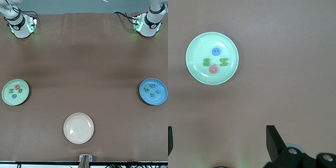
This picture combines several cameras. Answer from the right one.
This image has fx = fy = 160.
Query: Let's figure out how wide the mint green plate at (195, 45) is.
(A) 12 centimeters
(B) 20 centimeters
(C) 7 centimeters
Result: B
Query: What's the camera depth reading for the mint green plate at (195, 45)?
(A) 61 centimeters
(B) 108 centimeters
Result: A
